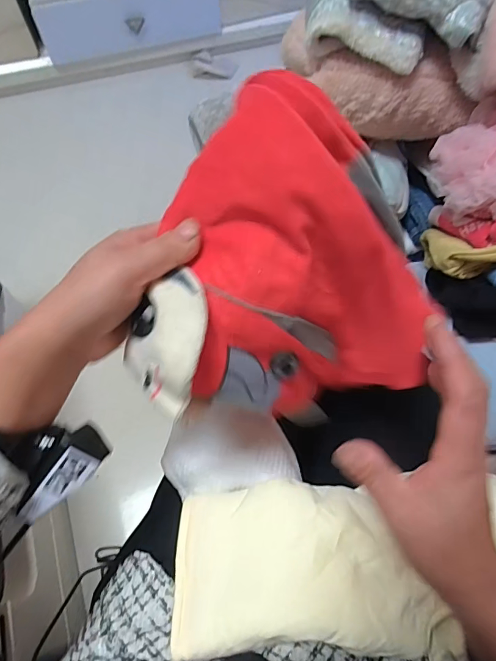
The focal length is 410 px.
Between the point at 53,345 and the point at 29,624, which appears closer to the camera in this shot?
the point at 53,345

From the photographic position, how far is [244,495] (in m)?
0.37

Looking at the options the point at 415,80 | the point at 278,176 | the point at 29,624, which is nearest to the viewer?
the point at 278,176

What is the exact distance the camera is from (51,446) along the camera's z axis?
26.4 cm

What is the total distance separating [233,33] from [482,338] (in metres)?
1.50

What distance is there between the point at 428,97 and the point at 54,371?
0.49 metres

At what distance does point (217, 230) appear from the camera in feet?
0.84

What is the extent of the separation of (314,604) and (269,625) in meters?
0.04

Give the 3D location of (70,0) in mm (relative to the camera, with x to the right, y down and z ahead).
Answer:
(-544, -1010, 1245)

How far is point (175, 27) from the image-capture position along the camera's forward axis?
139.0 centimetres

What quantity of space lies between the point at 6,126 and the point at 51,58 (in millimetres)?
270

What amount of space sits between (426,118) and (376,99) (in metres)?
0.07

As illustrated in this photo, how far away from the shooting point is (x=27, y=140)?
4.766 ft

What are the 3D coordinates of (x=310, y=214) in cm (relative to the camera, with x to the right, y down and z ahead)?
(3.8, -7.1, 24.6)

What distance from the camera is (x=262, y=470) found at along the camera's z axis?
0.38 metres

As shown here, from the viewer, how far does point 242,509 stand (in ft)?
1.17

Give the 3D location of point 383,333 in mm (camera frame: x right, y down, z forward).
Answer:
(104, 3, 314)

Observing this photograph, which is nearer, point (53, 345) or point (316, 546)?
point (53, 345)

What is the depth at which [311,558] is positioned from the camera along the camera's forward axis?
31.4cm

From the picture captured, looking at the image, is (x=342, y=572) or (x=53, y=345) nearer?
(x=53, y=345)

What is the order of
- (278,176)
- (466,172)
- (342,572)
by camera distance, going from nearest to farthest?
(278,176)
(342,572)
(466,172)

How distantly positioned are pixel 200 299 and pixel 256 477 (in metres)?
0.21

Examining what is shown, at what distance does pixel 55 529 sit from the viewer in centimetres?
69.0
